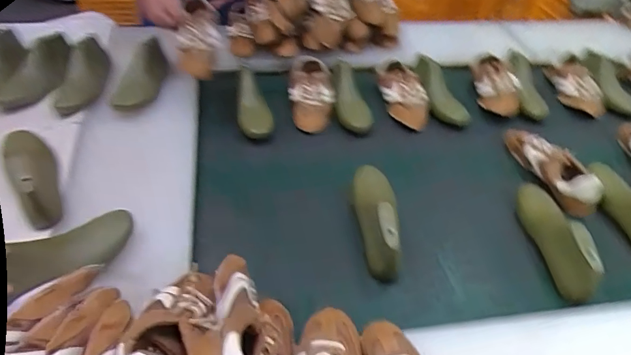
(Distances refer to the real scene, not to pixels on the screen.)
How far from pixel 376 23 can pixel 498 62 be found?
0.365 m

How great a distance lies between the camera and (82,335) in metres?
0.535

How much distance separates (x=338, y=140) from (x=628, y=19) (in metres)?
1.248

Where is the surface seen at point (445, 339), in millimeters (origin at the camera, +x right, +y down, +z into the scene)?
(193, 241, 686)

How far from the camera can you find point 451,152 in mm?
1101

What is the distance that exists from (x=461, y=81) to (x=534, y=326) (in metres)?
0.738

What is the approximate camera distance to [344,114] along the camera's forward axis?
107.3cm

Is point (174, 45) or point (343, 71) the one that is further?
point (343, 71)

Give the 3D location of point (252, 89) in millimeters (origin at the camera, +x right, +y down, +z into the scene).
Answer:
(-156, -218, 1125)

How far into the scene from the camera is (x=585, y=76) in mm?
1300

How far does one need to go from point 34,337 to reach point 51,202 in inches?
11.76

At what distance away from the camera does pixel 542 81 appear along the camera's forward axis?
1379 millimetres

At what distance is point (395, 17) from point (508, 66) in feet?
1.184

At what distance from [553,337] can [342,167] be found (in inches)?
20.94

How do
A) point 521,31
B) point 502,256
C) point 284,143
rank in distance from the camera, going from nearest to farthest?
point 502,256
point 284,143
point 521,31

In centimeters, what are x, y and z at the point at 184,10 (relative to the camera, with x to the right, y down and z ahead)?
(-30.6, -39.3, 106.6)

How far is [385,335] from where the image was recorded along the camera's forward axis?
2.087 feet

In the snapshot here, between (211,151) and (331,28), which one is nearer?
(211,151)

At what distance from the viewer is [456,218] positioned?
98.2 cm

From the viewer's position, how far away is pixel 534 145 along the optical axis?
105.3cm

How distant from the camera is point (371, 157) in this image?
1058 mm

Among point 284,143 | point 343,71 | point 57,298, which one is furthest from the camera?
point 343,71

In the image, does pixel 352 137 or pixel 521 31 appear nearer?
pixel 352 137
